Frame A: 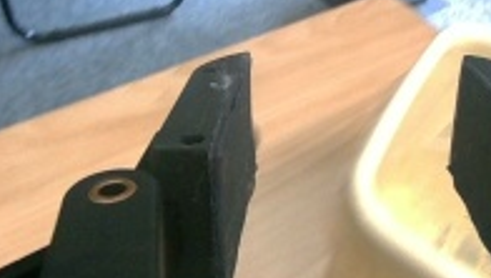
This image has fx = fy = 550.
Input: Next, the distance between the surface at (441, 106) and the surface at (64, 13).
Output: Roughly 1262 mm.
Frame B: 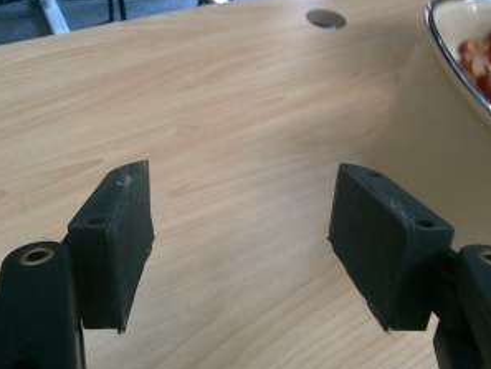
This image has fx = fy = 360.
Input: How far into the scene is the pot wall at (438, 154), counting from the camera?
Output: Roughly 180 mm.
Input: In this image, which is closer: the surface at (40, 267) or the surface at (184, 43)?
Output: The surface at (40, 267).
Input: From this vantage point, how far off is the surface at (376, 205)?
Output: Roughly 87 mm.
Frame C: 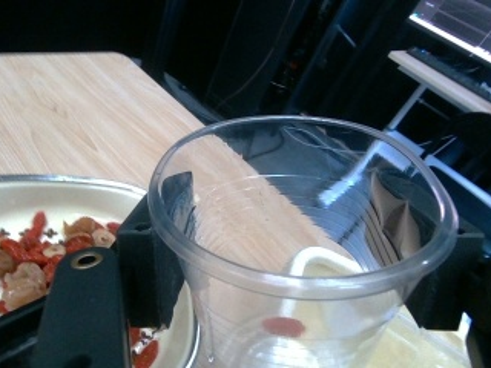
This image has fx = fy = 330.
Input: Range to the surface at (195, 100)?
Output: Roughly 1703 mm.
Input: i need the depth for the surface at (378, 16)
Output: Roughly 1802 mm.
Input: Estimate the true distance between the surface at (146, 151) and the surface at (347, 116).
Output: Roughly 1838 mm.
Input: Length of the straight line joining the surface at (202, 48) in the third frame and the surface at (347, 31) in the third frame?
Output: Roughly 668 mm.
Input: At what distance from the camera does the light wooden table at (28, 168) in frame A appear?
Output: Roughly 388 mm.
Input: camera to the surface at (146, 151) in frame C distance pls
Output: Roughly 463 mm.
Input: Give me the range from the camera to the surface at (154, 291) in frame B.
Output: Roughly 214 mm.
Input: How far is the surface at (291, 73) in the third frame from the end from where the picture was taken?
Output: Roughly 460 mm.
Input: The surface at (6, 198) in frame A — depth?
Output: Roughly 373 mm.
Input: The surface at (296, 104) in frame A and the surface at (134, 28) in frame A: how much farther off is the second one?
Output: Roughly 943 mm.
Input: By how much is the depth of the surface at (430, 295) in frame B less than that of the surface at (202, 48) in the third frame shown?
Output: 1510 mm.
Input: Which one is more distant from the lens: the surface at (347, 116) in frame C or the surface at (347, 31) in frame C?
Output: The surface at (347, 116) in frame C.
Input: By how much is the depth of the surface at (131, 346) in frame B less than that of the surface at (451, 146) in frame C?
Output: 1559 mm.
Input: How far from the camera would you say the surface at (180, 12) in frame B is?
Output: Roughly 421 mm.
